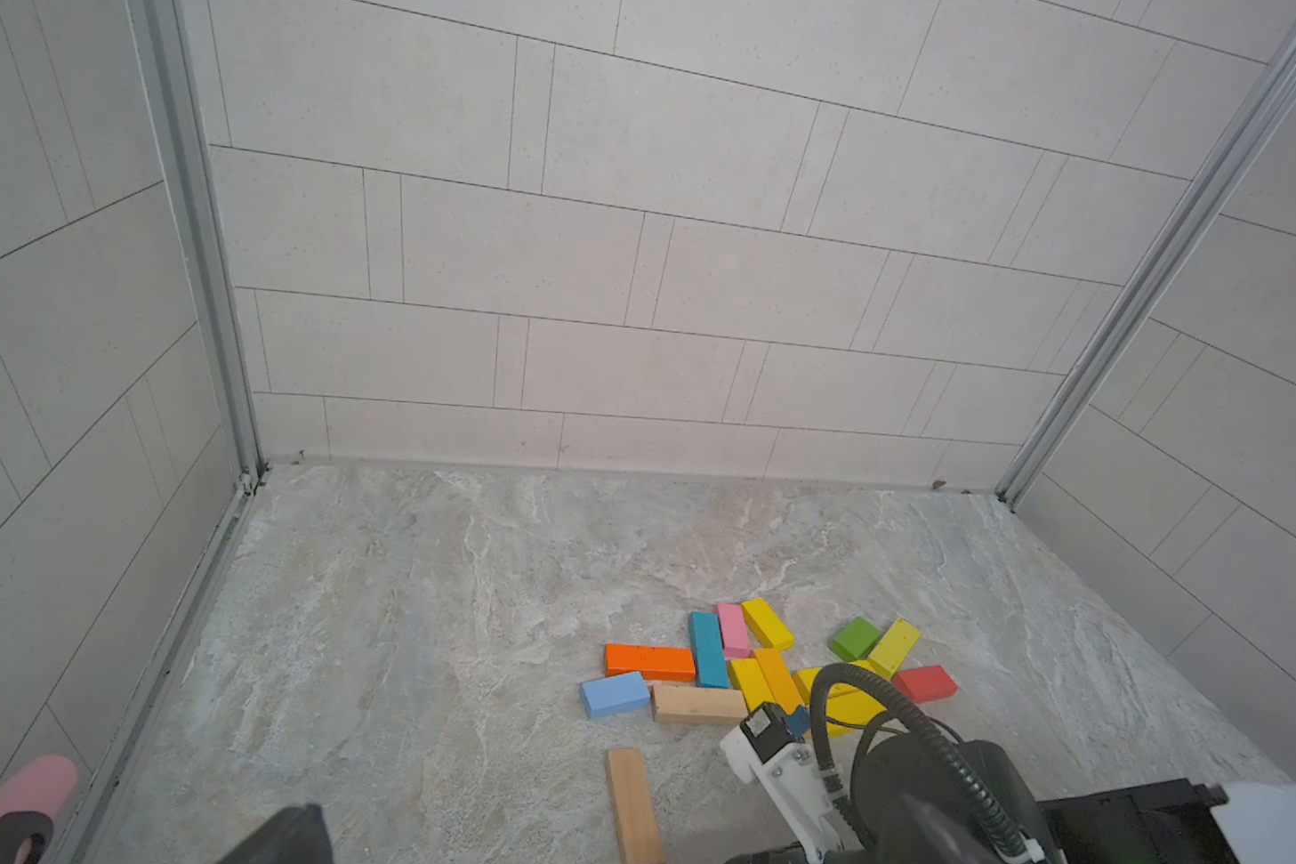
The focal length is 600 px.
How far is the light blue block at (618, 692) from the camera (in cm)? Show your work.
True span ≈ 6.0 cm
Edges: (583, 702), (647, 685)
Span in the image = √((647 − 583)² + (702 − 685)²) = 66 px
Depth = focal length × true span / span in the image = 600 × 6.0 / 66 = 54.5 cm
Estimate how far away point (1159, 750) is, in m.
0.61
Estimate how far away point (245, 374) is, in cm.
68.0
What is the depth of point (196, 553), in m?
0.61
